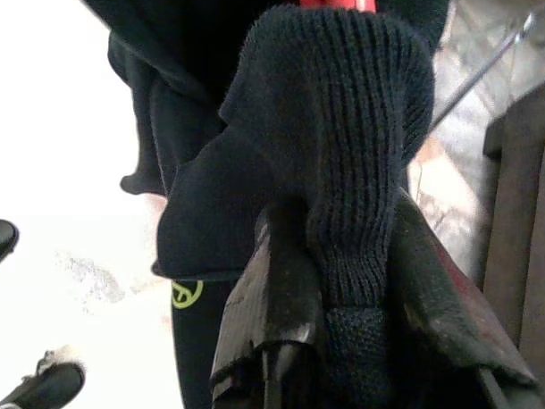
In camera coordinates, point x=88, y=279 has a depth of 65.2 centimeters.
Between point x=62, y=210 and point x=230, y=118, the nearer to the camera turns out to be point x=230, y=118.
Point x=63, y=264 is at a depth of 64.2 centimeters.
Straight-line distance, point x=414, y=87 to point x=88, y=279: 70.7 centimeters.
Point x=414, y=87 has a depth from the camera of 5.9 centimeters.
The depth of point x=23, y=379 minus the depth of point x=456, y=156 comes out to -38.9 centimeters.
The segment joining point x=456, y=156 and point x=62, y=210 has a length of 94.3 centimeters.
